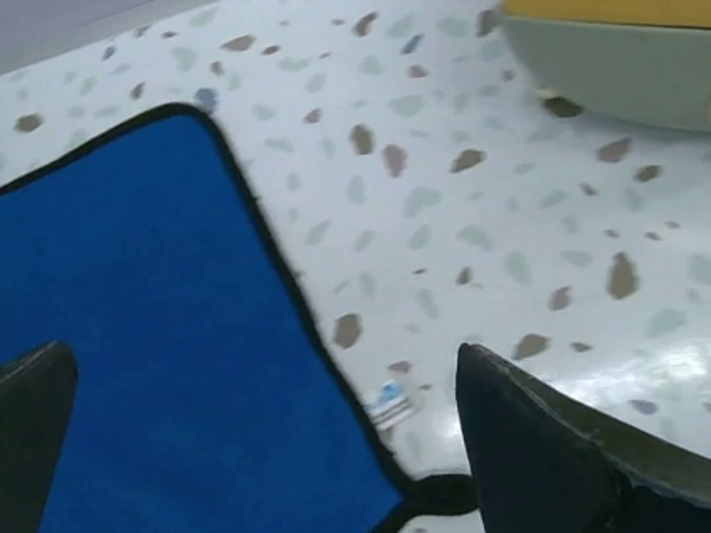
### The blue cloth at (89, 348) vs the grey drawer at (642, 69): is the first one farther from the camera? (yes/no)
yes

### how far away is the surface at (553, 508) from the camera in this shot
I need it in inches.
approx. 3.8 inches

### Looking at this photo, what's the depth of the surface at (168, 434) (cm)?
approx. 33.3 centimeters

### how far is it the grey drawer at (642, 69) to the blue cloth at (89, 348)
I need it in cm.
approx. 30.9 centimeters

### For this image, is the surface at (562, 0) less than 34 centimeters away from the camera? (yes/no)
yes

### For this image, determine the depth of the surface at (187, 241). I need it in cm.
approx. 36.8 centimeters

